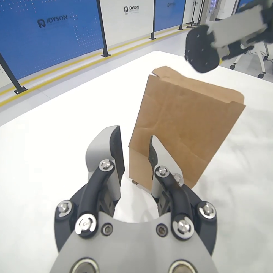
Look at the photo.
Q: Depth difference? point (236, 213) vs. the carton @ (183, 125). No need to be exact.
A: 57 mm
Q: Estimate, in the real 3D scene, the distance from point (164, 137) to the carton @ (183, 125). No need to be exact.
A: 25 mm
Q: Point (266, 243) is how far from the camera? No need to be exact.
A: 155 mm
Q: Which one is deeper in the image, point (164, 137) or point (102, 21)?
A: point (102, 21)
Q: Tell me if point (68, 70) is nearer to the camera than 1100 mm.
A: no
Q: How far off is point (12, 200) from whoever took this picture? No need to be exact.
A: 197 mm
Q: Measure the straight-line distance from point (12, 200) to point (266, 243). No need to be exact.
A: 382 mm
